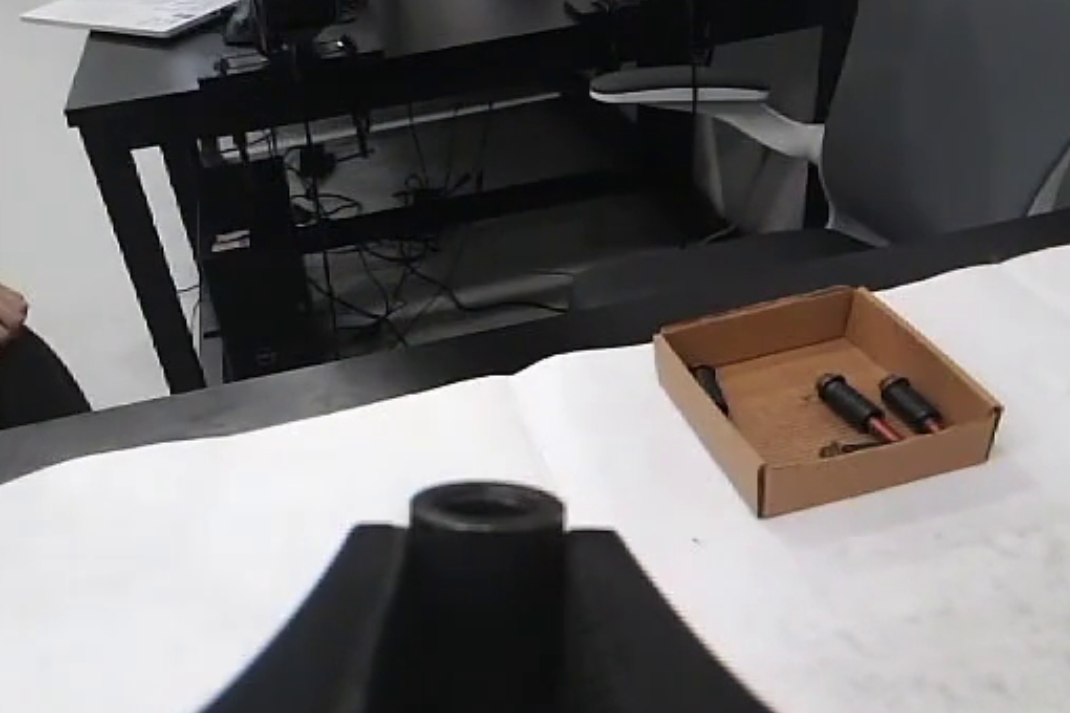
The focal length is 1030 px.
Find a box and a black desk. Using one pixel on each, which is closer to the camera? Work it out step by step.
Box: pixel (821, 472), depth ≈ 59.6 cm
Black desk: pixel (494, 13), depth ≈ 155.0 cm
Depths: 59.6 < 155.0
Closer: box
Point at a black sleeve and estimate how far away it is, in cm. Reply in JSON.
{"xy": [485, 649], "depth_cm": 10.7}
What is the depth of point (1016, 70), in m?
1.11
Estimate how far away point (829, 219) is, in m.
1.53
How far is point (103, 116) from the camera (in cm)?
138.5
